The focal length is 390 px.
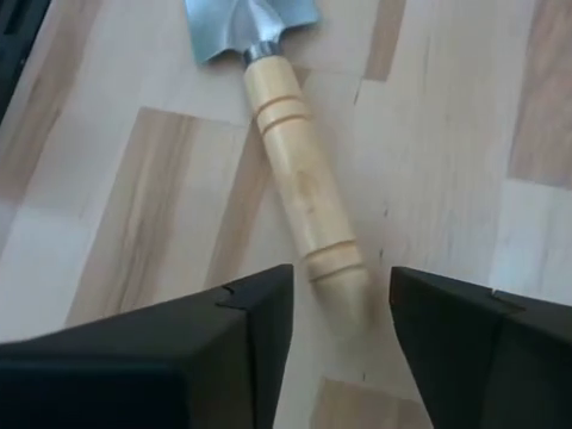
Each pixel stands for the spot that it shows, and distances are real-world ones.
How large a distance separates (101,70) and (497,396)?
166 mm

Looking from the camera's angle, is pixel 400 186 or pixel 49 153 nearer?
pixel 400 186

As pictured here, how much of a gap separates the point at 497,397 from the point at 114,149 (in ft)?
0.458

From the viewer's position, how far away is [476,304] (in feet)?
0.218

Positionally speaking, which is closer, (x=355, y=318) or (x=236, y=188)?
(x=355, y=318)

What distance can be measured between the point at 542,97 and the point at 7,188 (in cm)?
19.2

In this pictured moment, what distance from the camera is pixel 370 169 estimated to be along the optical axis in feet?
0.419

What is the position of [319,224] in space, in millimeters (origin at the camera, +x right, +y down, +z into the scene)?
(10, 3, 114)

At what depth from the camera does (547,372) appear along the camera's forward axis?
0.050 meters

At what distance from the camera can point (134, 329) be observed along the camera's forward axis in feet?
0.174

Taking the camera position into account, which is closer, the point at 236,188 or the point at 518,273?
the point at 518,273

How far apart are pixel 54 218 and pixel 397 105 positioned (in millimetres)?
128

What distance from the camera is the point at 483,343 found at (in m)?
0.063

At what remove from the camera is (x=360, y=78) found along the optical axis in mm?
136

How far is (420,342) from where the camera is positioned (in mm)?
87

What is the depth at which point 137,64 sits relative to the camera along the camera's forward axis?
0.152m

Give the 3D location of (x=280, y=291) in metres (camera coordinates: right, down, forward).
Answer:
(-0.001, 0.017, 0.083)

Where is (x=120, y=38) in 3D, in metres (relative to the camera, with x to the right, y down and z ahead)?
(-0.065, -0.070, 0.157)

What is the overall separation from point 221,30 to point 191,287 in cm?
9.3

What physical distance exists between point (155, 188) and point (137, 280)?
0.106ft

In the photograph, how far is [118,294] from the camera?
132 mm
